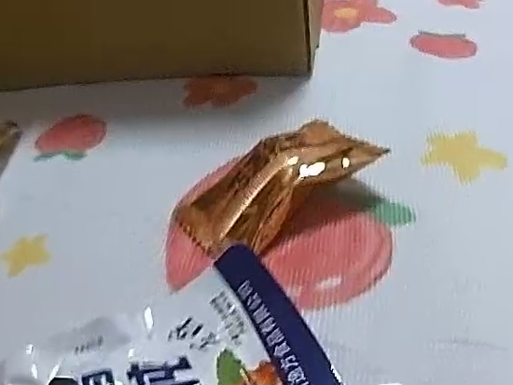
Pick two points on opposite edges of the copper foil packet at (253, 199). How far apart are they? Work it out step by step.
Real size ≈ 6.4 cm
Endpoints: (197, 246), (340, 130)
Apparent size = √((340 − 197)² + (246 − 130)²) = 184 px
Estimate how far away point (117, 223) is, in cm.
20.4
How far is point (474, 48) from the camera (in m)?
0.260
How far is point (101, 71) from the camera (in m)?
0.276
